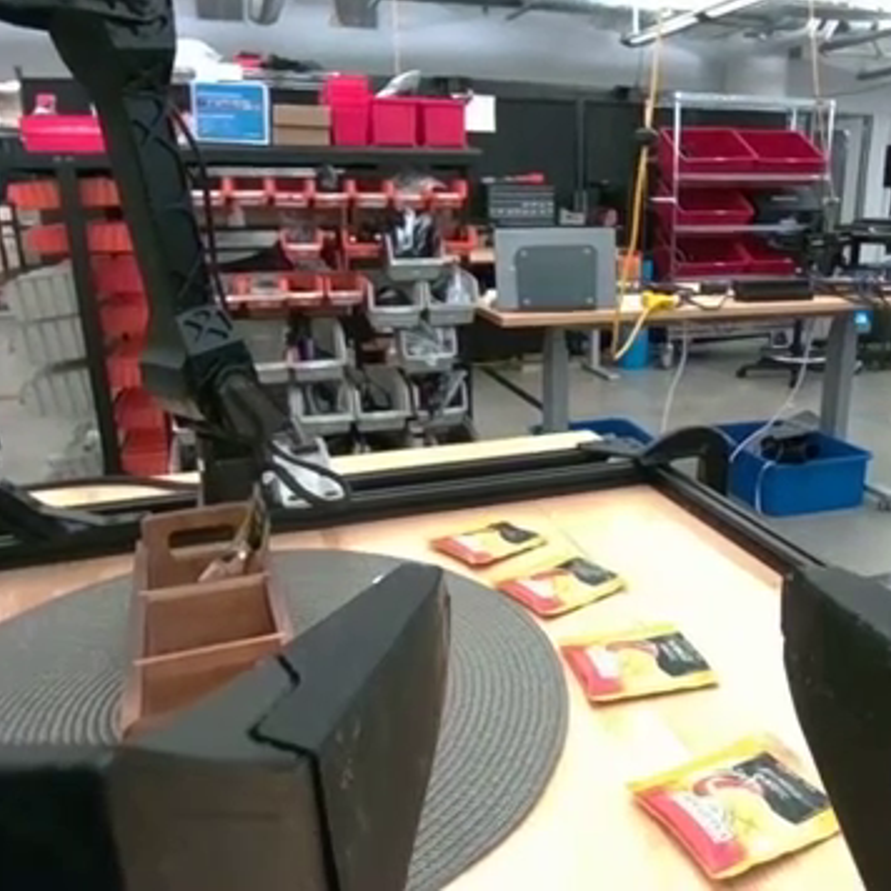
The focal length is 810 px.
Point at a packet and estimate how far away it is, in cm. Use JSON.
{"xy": [629, 664], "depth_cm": 46.3}
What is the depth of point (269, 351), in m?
2.125
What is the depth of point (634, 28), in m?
4.782
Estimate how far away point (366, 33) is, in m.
4.677
